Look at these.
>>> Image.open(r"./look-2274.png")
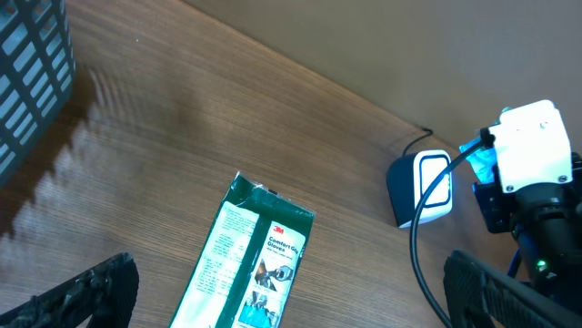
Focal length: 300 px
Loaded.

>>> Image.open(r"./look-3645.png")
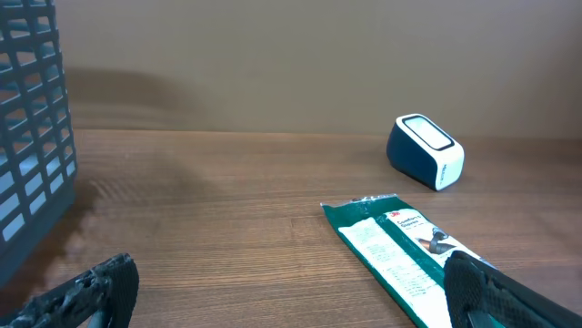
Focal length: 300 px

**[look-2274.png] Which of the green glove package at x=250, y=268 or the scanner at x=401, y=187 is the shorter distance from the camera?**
The green glove package.

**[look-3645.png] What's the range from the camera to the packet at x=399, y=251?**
Approx. 13.3 inches.

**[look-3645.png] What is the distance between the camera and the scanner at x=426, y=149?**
Approx. 18.5 inches.

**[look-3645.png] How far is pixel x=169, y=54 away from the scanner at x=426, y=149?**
Approx. 18.8 inches.

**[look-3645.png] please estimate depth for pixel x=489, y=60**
Approx. 24.8 inches.

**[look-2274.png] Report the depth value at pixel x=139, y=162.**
Approx. 15.3 inches.

